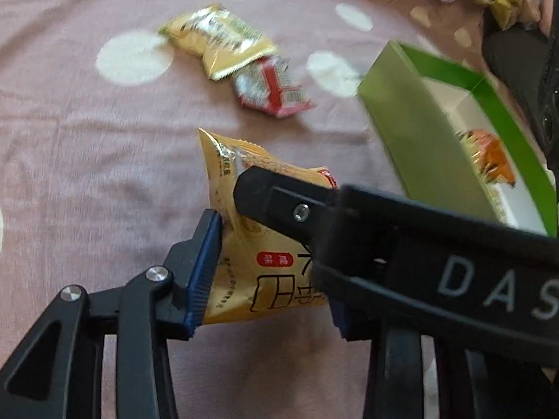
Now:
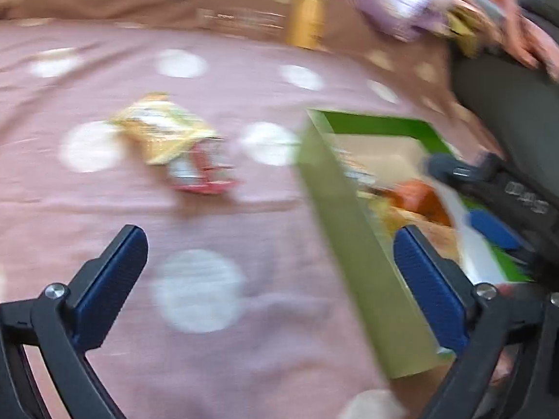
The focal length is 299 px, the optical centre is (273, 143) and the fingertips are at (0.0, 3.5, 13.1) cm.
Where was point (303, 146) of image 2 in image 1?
[364, 82]
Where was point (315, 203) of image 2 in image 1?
[383, 141]
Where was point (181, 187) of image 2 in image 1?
[251, 106]
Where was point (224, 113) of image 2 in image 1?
[284, 37]
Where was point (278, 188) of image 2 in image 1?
[348, 120]
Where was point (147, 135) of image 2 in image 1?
[207, 45]
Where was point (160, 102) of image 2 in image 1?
[218, 14]
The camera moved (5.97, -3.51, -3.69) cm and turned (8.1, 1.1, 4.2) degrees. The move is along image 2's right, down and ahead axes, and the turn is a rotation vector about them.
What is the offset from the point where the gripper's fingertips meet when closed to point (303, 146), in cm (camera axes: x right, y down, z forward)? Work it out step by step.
Match in image 1: (364, 82)
Lens distortion: too large to triangulate
Depth ≈ 32.5 cm
Right of the camera = (x − centre x) × depth / focal length = (303 − 273) × 32.5 / 299 = 3.3 cm
Down from the camera = (y − centre y) × depth / focal length = (146 − 143) × 32.5 / 299 = 0.3 cm
Offset = (right, down, depth) − fingertips = (3.3, 0.3, 32.5) − (0.0, 3.5, 13.1) = (3.3, -3.2, 19.4) cm
Between the fingers? no
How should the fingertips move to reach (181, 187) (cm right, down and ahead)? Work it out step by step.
Match in image 1: (251, 106)
Lens distortion: small
With the camera's turn undone = (251, 106) rotated by (-8.1, -1.1, -4.2) degrees = (244, 150)
Disparity in x = 244 − 181 = 63 px
Pixels from centre = 244 − 273 = -29 px
Depth = (focal length × move right − pixels from centre × move ahead) / disparity = (299 × 5.97 − (-29) × (-3.69)) / 63 = (1785.03 − 107.01) / 63 = 1678.02 / 63 = 26.6 cm
Right of the camera ≈ -8.6 cm
Down from the camera ≈ 4.1 cm
Offset = (right, down, depth) − fingertips = (-8.6, 4.1, 26.6) − (0.0, 3.5, 13.1) = (-8.6, 0.6, 13.5) cm
Between the fingers? no
